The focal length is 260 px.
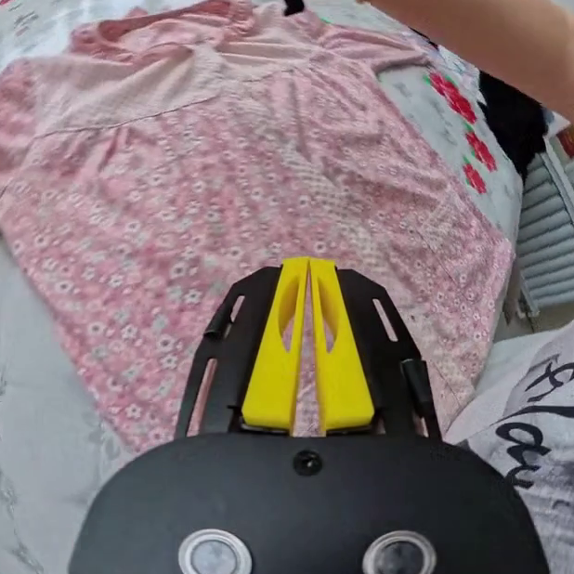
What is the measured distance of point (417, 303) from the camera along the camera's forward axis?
10.37 inches

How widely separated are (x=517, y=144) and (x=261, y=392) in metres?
0.957

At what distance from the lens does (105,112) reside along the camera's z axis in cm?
19.1

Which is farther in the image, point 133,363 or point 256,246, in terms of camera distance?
point 256,246

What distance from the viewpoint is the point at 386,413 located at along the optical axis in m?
0.063

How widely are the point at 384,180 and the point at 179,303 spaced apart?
0.260 meters

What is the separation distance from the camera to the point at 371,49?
0.405 m

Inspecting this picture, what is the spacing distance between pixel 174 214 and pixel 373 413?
20.4 centimetres

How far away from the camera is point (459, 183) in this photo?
0.363 m

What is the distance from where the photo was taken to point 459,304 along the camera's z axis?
11.31 inches

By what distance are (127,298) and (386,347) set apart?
7.04 inches

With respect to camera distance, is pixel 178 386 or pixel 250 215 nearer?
pixel 178 386

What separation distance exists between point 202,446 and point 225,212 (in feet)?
0.640

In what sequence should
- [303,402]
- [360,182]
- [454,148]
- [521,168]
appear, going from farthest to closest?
[521,168] > [454,148] > [360,182] > [303,402]

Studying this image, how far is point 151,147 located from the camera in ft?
0.663

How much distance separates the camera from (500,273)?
32.4cm

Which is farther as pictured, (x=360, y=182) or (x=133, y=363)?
(x=360, y=182)

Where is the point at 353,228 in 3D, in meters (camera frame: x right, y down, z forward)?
(0.065, -0.057, 0.249)

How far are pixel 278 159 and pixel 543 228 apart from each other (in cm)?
179.5

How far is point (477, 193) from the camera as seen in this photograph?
0.393 m

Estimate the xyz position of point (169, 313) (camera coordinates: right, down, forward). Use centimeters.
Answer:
(-8.7, 2.0, 18.4)

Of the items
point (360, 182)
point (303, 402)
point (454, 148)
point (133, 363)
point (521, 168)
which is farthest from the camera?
point (521, 168)

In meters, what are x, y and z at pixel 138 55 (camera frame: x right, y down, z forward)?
(-0.186, -0.263, 0.204)
